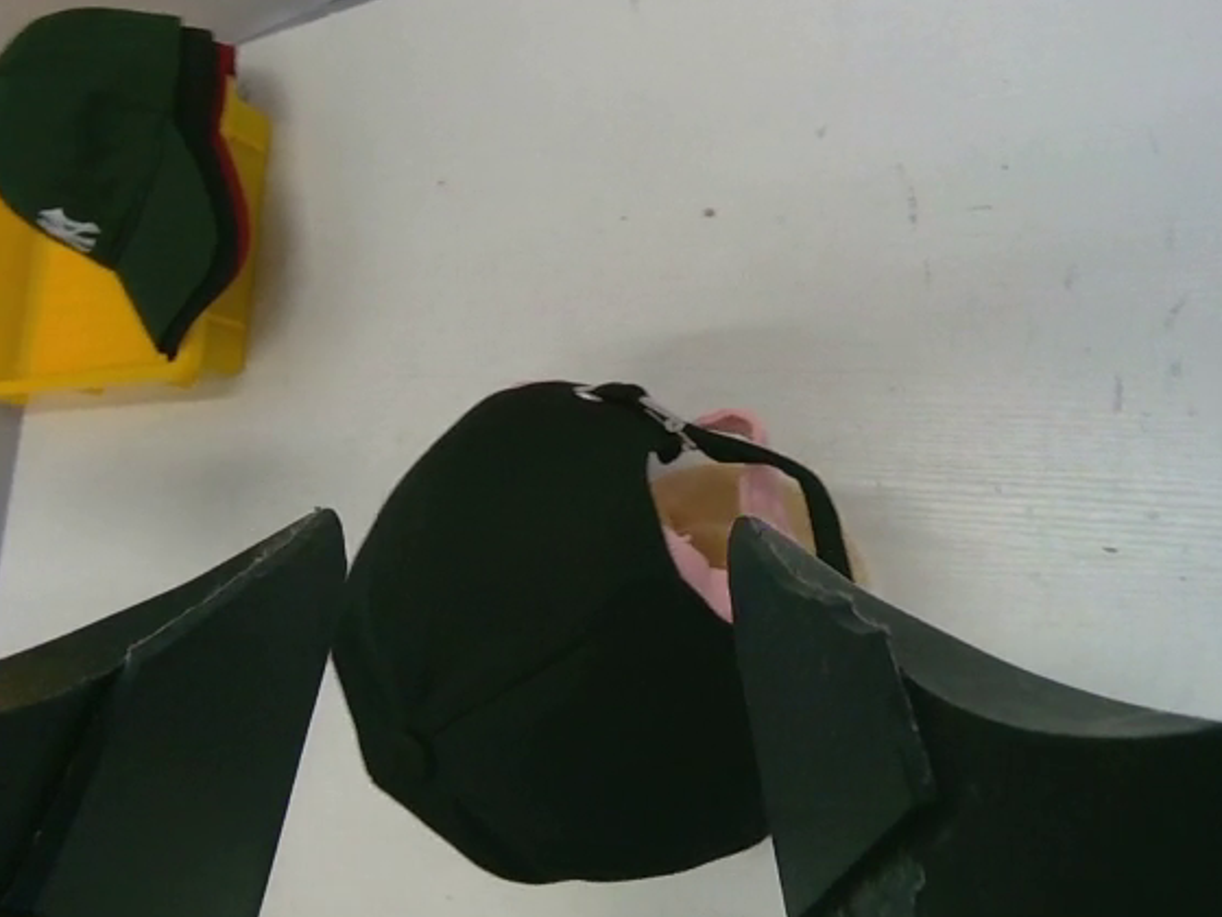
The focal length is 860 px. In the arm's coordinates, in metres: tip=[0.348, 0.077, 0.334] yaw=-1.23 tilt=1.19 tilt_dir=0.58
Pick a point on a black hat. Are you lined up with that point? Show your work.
Black hat: pixel (537, 675)
Going straight down, the gripper lands at: (886, 605)
Offset right in the picture ≈ -0.049 m
Offset up in the picture ≈ -0.027 m
Picture right, in the arm's axes = (cos(yaw), sin(yaw)) = (cos(-1.23), sin(-1.23)) = (0.334, -0.942)
Picture up, in the arm's axes = (-sin(yaw), cos(yaw)) = (0.942, 0.334)
Move = offset right * picture right + offset up * picture up = -0.049 * (0.334, -0.942) + (-0.027) * (0.942, 0.334) = (-0.042, 0.037) m
Target = tip + move = (0.348, 0.077) + (-0.042, 0.037) = (0.306, 0.114) m
Distance to move = sqrt((-0.042)^2 + 0.037^2) = 0.056 m
Lined up (within 0.02 m)? 0.056 >= 0.02, so no
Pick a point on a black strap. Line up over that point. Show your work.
Black strap: pixel (716, 446)
Going straight down, the gripper lands at: (886, 605)
Offset right in the picture ≈ -0.018 m
Offset up in the picture ≈ 0.046 m
Picture right, in the arm's axes = (cos(yaw), sin(yaw)) = (cos(-1.23), sin(-1.23)) = (0.334, -0.942)
Picture up, in the arm's axes = (-sin(yaw), cos(yaw)) = (0.942, 0.334)
Move = offset right * picture right + offset up * picture up = -0.018 * (0.334, -0.942) + 0.046 * (0.942, 0.334) = (0.037, 0.032) m
Target = tip + move = (0.348, 0.077) + (0.037, 0.032) = (0.385, 0.109) m
Distance to move = sqrt(0.037^2 + 0.032^2) = 0.049 m
Lined up already (within 0.02 m)? 0.049 >= 0.02, so no
